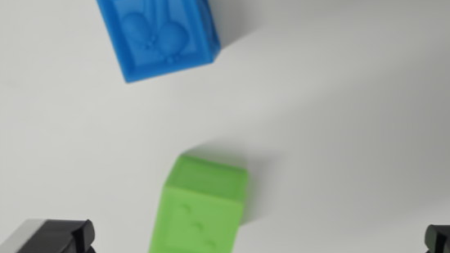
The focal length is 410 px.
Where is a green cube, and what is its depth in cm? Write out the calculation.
Location: (200, 209)
Edges: (160, 204), (239, 221)
Apparent size = sqrt((239 - 160)^2 + (221 - 204)^2) = 81 px
Actual size: about 5.2 cm
Distance = focal length * actual size / apparent size = 410 * 5.2 / 81 = 26.3 cm
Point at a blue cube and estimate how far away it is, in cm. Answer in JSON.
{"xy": [157, 15], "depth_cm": 23.4}
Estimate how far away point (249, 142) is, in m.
0.310
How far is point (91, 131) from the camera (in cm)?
30.6
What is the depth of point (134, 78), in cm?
24.3
